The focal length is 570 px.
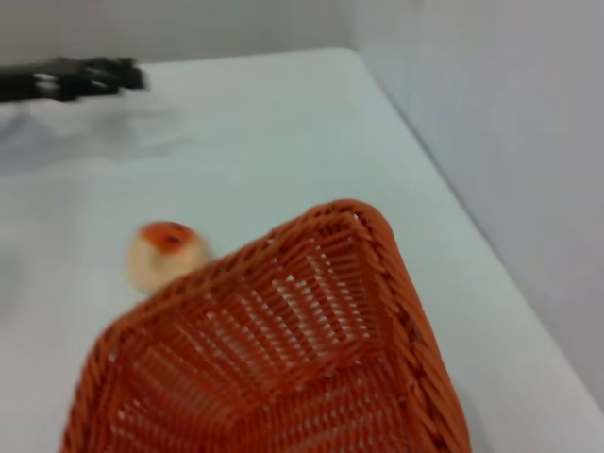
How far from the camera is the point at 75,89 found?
1.856 feet

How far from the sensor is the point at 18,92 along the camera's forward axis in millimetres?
549

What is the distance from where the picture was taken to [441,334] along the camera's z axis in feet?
1.497

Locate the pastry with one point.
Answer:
[163,252]

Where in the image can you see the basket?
[283, 359]

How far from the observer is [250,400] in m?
0.401
